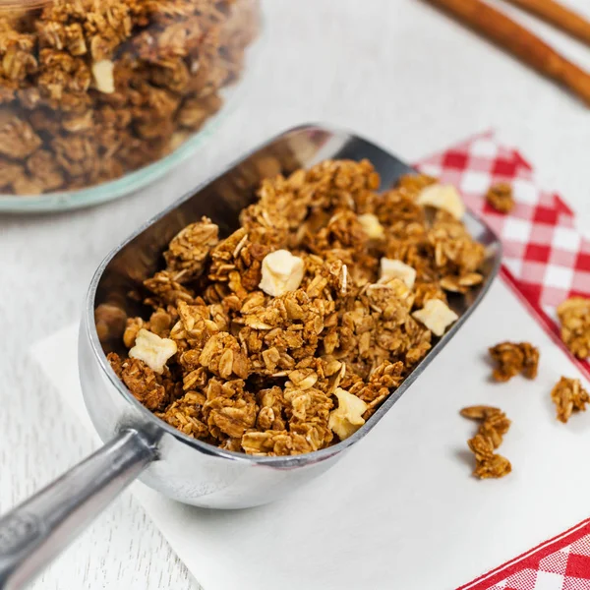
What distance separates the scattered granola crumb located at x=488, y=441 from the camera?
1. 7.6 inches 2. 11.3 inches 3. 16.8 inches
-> 3. 16.8 inches
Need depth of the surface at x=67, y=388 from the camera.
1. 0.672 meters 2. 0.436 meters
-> 2. 0.436 meters
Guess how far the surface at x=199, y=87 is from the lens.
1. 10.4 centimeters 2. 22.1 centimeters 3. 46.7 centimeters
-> 3. 46.7 centimeters
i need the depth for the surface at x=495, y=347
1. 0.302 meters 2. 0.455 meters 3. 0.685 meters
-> 2. 0.455 meters
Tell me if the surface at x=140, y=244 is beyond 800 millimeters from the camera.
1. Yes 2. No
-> 2. No
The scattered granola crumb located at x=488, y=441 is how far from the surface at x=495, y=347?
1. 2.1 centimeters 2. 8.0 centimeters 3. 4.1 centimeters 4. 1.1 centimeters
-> 3. 4.1 centimeters
